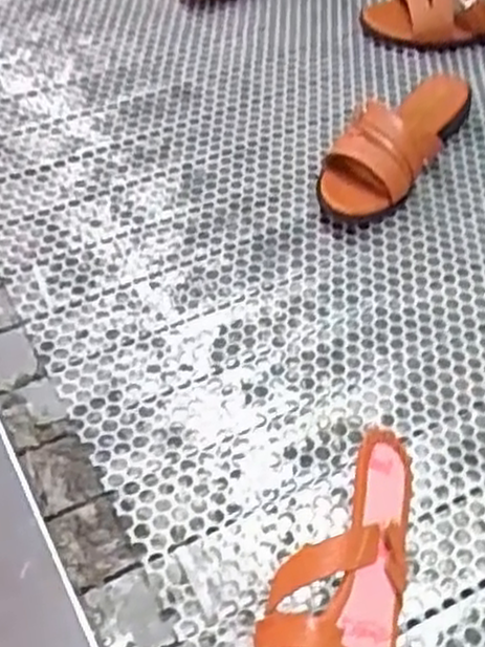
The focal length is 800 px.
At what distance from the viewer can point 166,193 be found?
843 millimetres

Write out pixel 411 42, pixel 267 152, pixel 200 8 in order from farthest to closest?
pixel 200 8 > pixel 411 42 > pixel 267 152

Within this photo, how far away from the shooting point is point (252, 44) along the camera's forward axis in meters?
1.008

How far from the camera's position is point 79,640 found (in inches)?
19.96

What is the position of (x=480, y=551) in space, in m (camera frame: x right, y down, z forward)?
(0.174, 0.166, 0.560)

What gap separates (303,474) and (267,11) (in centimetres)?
66.0

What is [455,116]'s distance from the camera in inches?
33.86

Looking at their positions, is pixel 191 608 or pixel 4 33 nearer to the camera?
pixel 191 608

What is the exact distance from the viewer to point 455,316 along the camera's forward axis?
0.709 m

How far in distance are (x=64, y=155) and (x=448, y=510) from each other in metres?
0.551

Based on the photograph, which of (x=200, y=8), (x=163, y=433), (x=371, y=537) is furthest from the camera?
(x=200, y=8)

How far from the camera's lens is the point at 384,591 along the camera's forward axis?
1.627 ft

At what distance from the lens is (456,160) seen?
0.849 m

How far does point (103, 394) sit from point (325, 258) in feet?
0.810

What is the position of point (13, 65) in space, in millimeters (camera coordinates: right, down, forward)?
(-262, -293, 987)

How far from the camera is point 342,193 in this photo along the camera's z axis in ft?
2.637

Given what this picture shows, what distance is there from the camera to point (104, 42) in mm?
1028

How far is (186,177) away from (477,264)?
312 mm

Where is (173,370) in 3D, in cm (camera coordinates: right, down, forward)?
(-5.8, 4.1, 68.6)

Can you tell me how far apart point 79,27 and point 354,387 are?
0.638 m

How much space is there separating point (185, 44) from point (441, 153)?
365mm

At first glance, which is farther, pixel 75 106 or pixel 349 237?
pixel 75 106

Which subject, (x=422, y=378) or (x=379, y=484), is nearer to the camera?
(x=379, y=484)
